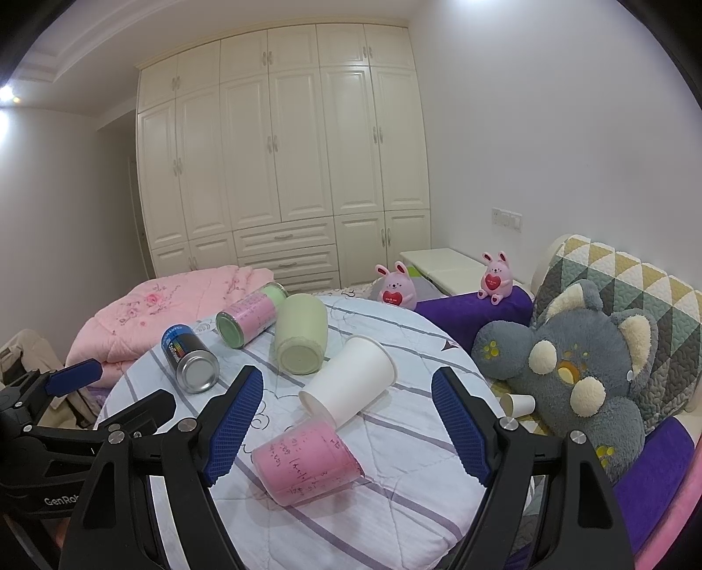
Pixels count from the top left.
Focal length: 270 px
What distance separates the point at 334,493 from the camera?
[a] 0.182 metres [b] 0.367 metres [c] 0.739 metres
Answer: [a]
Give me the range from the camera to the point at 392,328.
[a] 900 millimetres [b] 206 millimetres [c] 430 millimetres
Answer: [c]
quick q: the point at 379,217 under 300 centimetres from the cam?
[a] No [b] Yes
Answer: [b]
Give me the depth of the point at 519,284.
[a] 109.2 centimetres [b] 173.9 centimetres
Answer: [a]
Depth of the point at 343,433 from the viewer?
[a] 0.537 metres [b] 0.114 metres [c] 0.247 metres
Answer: [c]
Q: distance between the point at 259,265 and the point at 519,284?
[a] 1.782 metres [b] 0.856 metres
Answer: [a]
